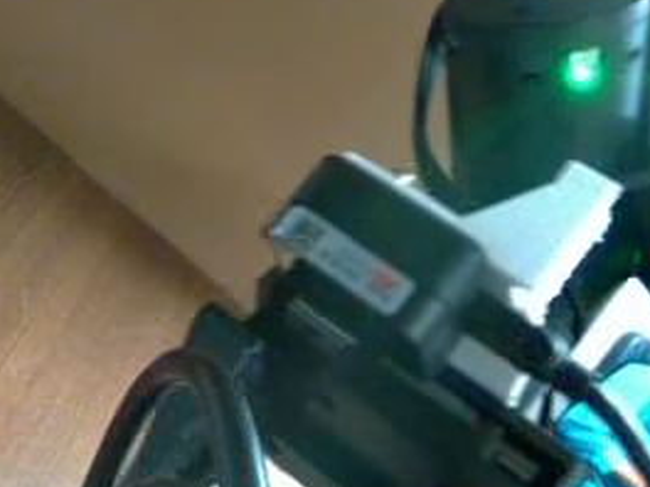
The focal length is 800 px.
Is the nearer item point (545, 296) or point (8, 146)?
point (545, 296)

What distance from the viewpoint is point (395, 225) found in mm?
160

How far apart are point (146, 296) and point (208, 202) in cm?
14.8

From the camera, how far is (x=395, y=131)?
2.881 feet

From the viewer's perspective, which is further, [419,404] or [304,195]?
[419,404]

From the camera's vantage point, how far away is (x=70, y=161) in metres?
0.896

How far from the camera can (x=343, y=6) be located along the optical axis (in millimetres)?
827

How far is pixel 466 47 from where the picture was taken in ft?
0.723

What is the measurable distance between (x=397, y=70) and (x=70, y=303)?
41.0 centimetres

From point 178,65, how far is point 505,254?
75.1 cm

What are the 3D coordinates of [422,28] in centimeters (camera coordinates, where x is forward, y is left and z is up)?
(83.4, -9.7, 21.8)

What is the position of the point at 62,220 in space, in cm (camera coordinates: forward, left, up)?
(80.1, 26.8, 2.3)

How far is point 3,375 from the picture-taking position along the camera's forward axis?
588 millimetres

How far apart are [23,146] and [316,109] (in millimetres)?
316

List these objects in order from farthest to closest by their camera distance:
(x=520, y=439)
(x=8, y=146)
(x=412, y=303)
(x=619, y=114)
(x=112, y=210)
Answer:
(x=112, y=210)
(x=8, y=146)
(x=619, y=114)
(x=520, y=439)
(x=412, y=303)

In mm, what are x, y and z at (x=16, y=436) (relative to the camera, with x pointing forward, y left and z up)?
(558, 224, -140)

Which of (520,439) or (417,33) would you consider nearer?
(520,439)

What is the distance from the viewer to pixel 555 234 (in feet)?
0.526

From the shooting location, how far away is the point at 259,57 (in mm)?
851

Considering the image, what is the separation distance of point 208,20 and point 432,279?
738 millimetres

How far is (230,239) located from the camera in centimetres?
94.0

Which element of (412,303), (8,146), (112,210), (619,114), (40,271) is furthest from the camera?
(112,210)

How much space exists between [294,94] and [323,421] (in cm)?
68.3
